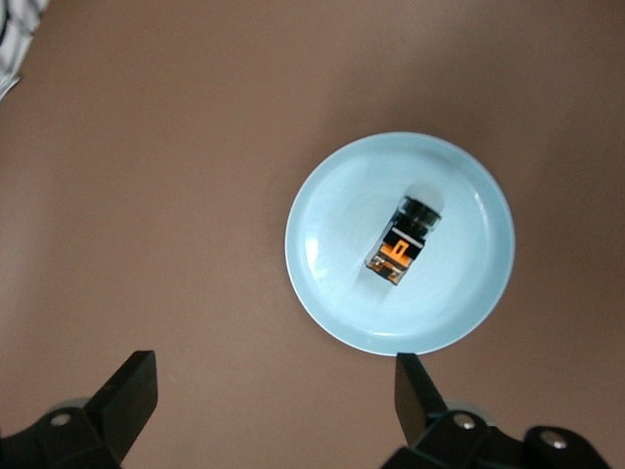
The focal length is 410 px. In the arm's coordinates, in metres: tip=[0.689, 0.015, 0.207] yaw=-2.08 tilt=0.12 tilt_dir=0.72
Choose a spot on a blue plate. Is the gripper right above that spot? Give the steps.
Blue plate: pixel (456, 280)
Going straight down, the gripper lands at: (316, 282)
Error right in the image ≈ 0.120 m
Error up in the image ≈ 0.001 m
Image right, in the arm's axes = (cos(yaw), sin(yaw)) = (cos(-2.08), sin(-2.08)) = (-0.487, -0.873)
Image up, in the arm's axes = (-sin(yaw), cos(yaw)) = (0.873, -0.487)
Move = error right * image right + error up * image up = 0.120 * (-0.487, -0.873) + 0.001 * (0.873, -0.487) = (-0.058, -0.105) m
New position = tip + move = (0.689, 0.015) + (-0.058, -0.105) = (0.631, -0.090) m
Distance to move = sqrt((-0.058)^2 + (-0.105)^2) = 0.120 m
Lined up (within 0.02 m)? 0.120 >= 0.02, so no
